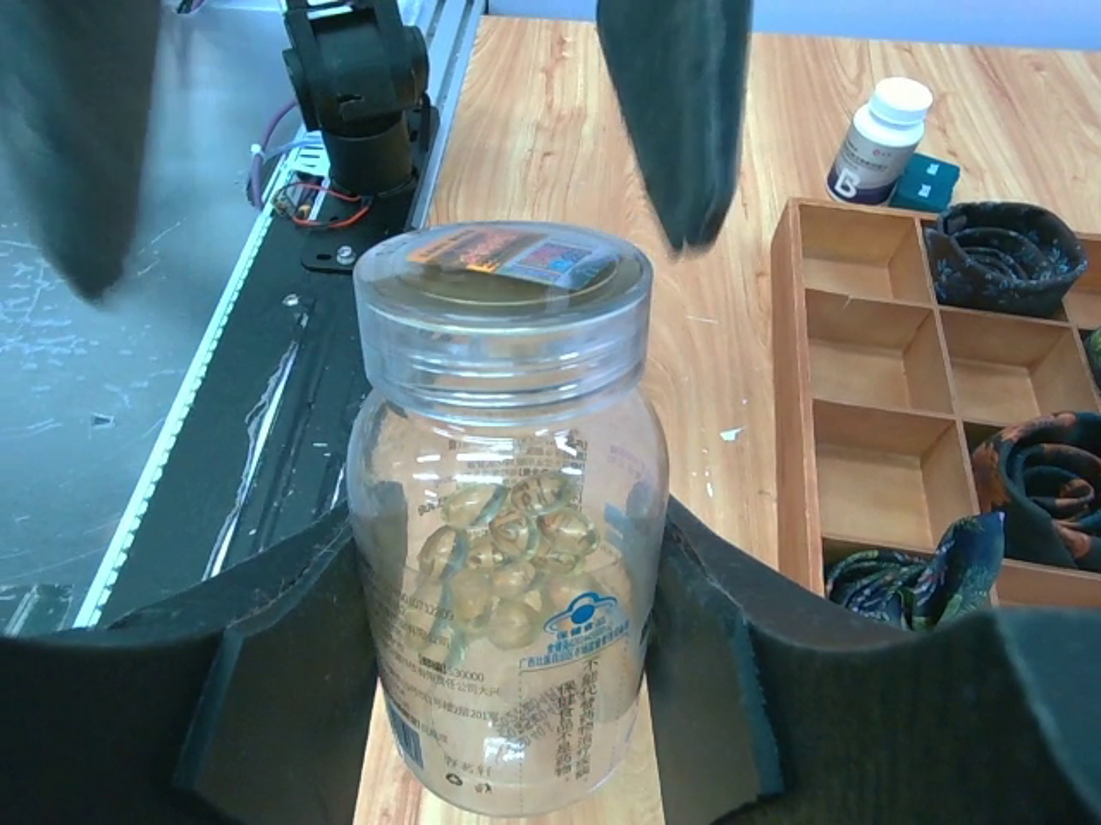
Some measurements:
To pick up the white cap at x=900, y=102, how wide is it across? A rough figure will do.
4 centimetres
Tell me the distance between the small white-capped bottle at x=885, y=136 and the wooden tray at x=897, y=382.
A: 9 centimetres B: 18 centimetres
B: 18 centimetres
the depth at the white cap at x=900, y=102?
A: 47 centimetres B: 203 centimetres C: 22 centimetres D: 98 centimetres
A: 47 centimetres
